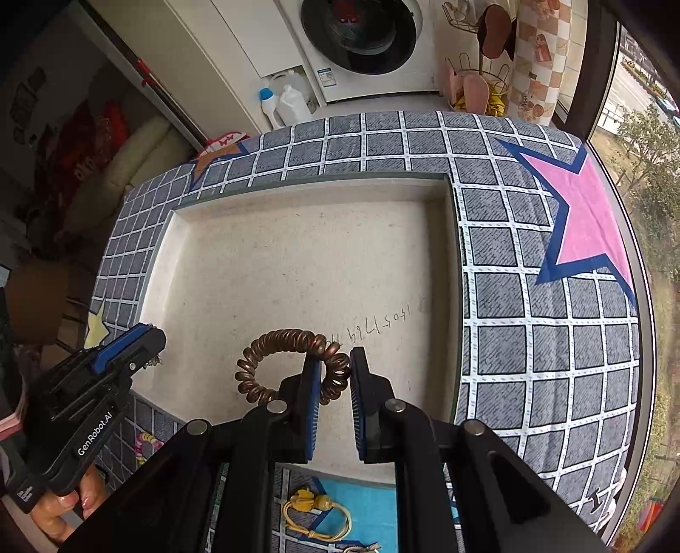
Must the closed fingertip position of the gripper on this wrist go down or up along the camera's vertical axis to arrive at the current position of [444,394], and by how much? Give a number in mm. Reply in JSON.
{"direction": "down", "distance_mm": 29}

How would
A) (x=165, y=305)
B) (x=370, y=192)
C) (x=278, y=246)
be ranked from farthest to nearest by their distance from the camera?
(x=165, y=305) > (x=278, y=246) > (x=370, y=192)

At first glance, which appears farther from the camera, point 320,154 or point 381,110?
point 381,110

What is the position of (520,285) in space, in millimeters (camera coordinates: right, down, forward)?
(137, -3, 155)

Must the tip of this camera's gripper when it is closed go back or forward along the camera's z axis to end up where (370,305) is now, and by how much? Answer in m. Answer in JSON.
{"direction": "forward", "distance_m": 0.054}

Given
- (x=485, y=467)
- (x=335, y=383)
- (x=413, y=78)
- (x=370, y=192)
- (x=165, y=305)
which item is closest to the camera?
(x=485, y=467)

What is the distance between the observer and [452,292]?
15.8 centimetres

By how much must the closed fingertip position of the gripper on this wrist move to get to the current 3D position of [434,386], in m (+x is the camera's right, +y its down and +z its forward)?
(0.065, 0.025, 0.024)

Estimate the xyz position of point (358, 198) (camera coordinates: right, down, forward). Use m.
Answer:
(0.021, -0.077, 0.211)

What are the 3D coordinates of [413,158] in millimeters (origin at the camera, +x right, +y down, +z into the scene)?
(76, -125, 217)

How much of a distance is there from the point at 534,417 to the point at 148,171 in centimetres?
134.5

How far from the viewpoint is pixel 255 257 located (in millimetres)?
227

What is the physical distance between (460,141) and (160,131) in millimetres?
1265

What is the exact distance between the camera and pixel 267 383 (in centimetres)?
18.7

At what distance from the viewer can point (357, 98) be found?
1.077 m

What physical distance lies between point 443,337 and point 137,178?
1.215 meters

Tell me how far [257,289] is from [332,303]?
0.224ft

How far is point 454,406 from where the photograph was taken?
0.121m

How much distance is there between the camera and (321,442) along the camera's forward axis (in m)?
0.163

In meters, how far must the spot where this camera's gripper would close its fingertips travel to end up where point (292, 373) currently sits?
0.067

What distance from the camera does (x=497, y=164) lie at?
0.618ft

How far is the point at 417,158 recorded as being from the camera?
0.215 metres

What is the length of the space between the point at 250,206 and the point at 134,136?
1.105 meters

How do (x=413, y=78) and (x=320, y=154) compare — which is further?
(x=413, y=78)

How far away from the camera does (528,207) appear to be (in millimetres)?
170

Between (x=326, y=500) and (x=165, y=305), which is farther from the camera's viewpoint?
(x=165, y=305)

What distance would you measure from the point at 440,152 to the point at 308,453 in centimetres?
25.6
